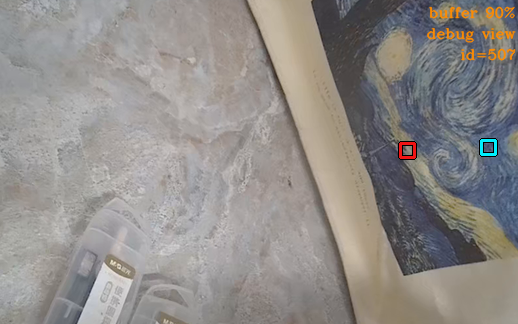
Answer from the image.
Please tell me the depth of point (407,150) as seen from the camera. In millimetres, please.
347mm

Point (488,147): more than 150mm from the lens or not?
yes

